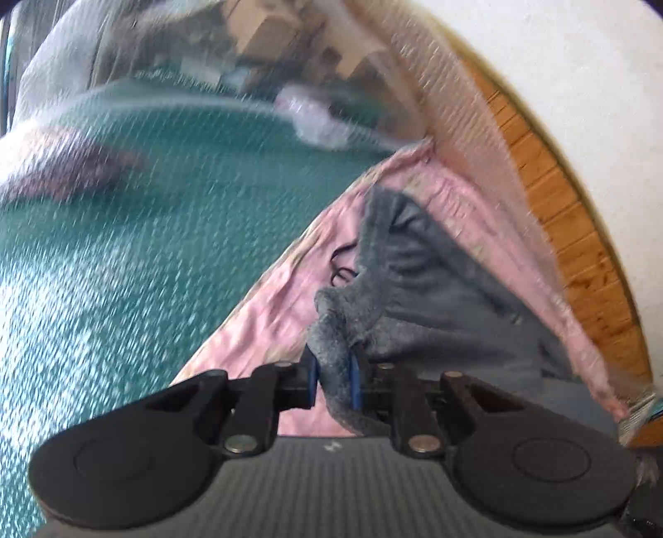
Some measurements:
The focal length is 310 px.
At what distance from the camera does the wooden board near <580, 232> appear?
0.500m.
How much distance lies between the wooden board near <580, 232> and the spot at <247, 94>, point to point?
0.682m.
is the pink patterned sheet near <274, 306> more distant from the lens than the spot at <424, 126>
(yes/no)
No.
